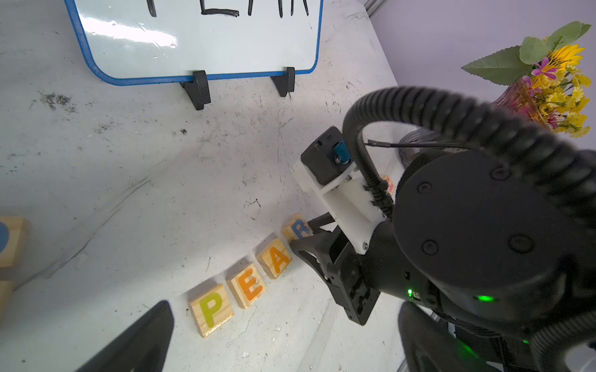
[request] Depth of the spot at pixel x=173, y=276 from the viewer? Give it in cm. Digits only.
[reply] 19.5
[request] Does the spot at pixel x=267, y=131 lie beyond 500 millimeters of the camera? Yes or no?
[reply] No.
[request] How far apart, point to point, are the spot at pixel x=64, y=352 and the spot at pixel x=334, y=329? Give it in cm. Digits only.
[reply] 25.1
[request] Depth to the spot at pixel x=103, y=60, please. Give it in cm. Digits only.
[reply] 18.3
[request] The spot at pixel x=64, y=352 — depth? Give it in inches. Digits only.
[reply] 5.7
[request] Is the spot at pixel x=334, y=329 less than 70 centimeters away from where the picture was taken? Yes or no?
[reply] Yes.
